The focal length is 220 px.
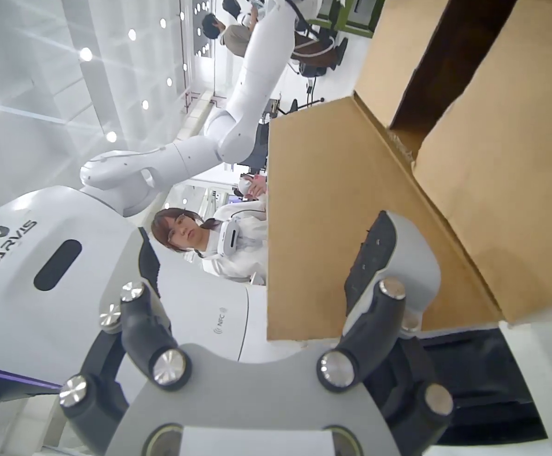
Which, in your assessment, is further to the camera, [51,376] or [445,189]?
[51,376]

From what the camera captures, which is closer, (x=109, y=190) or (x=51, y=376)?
(x=51, y=376)

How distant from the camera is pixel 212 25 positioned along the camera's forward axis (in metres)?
2.164

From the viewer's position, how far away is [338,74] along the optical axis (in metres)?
2.252

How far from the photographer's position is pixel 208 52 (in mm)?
4855

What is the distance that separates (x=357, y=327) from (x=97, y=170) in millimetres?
516

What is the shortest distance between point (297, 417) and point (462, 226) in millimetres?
138

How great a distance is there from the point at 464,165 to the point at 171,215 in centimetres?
111.5

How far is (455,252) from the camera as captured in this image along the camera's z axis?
13.4 cm

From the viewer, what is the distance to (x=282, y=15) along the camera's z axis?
31.4 cm

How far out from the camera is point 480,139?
4.54 inches

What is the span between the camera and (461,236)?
0.427ft

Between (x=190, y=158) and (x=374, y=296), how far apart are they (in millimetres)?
501

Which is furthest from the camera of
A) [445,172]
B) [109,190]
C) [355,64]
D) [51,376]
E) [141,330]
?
[355,64]

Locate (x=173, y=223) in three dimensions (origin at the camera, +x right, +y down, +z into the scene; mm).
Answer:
(-502, -22, 1029)

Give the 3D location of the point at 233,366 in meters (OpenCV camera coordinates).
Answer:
(-0.011, 0.036, 0.058)

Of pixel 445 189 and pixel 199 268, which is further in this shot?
pixel 199 268

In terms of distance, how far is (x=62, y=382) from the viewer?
0.228 metres

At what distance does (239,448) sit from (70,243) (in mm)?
337

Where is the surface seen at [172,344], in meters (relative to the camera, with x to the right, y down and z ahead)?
(-0.032, 0.035, 0.065)

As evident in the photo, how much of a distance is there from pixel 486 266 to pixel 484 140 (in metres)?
0.067

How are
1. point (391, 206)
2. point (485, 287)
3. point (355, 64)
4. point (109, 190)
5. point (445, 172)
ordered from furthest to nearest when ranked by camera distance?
point (355, 64), point (109, 190), point (391, 206), point (445, 172), point (485, 287)

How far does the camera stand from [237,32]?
1917 mm
